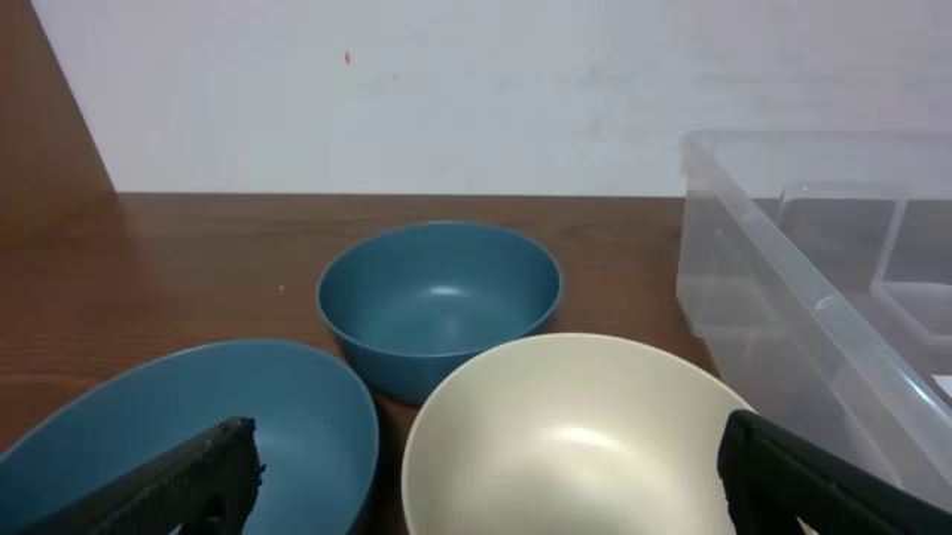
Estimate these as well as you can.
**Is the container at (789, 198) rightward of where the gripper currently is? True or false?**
true

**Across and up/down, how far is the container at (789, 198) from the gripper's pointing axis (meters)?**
right by 0.248 / down by 0.047

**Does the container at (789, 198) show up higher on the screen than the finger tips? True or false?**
true

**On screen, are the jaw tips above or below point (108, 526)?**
above

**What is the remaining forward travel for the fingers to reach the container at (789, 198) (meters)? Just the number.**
0.299

